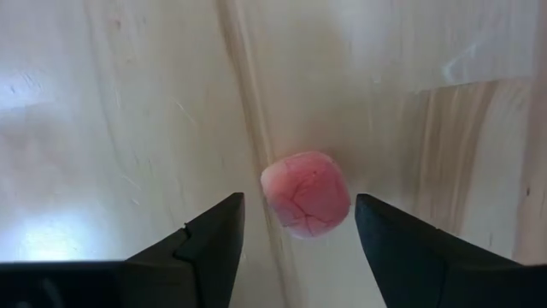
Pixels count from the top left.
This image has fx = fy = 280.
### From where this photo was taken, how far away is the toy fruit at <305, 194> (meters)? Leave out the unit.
0.092

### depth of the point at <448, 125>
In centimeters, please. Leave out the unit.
12.3

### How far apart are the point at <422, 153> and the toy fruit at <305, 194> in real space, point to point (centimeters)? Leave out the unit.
6.9

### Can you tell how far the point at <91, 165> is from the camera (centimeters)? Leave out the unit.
14.5

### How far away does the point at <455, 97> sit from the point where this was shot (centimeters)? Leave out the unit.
12.0

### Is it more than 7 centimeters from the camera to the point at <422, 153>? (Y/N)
Y

